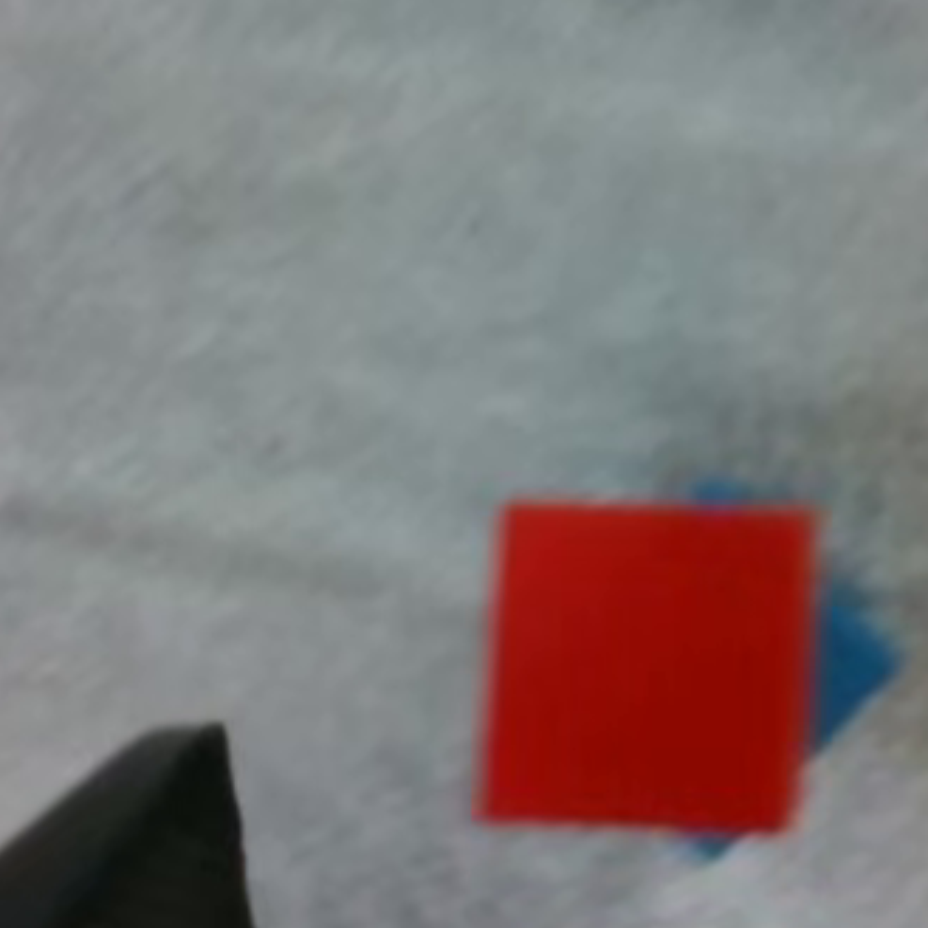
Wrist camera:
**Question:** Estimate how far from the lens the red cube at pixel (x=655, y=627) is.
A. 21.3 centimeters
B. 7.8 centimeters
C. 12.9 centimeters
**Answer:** A. 21.3 centimeters

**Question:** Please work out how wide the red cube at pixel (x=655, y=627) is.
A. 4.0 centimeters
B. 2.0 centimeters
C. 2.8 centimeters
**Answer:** A. 4.0 centimeters

